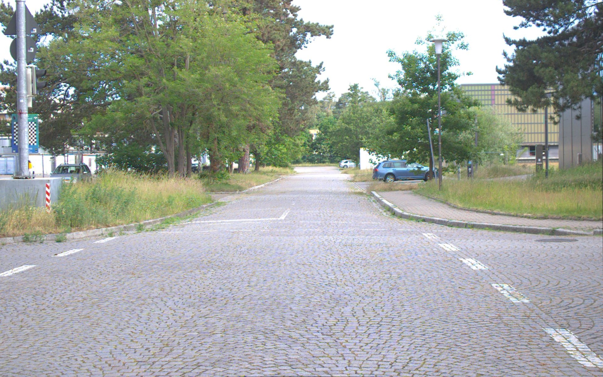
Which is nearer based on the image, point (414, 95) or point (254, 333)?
point (254, 333)

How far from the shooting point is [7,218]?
66.9 feet

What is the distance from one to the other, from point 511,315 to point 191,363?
3472mm

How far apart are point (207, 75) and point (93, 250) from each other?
32.5 metres

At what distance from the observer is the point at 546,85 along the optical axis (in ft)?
120

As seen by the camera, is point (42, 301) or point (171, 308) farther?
point (42, 301)

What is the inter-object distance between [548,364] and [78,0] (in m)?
57.1

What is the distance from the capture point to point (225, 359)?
7820mm

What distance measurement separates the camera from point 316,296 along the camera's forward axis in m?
11.2

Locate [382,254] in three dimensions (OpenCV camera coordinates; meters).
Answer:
(1.23, 1.03, 16.05)

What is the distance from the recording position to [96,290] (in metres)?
12.1

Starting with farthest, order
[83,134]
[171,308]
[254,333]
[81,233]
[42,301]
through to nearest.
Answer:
[83,134] > [81,233] > [42,301] > [171,308] > [254,333]

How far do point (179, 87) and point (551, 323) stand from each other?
4400 cm

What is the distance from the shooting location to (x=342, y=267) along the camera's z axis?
14247 millimetres

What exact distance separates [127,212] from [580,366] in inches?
665

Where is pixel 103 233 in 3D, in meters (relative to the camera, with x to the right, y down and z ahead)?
(-3.96, 0.98, 21.76)

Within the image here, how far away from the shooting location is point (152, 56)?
5498 cm

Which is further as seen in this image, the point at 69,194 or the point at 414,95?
the point at 414,95

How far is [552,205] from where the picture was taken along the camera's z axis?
26.3 metres

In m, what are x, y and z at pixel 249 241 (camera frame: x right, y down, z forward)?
(-0.86, 0.98, 18.65)

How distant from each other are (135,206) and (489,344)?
16.9 m

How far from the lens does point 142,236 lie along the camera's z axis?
20.8m

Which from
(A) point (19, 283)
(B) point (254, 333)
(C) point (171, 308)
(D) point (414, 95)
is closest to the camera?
(B) point (254, 333)
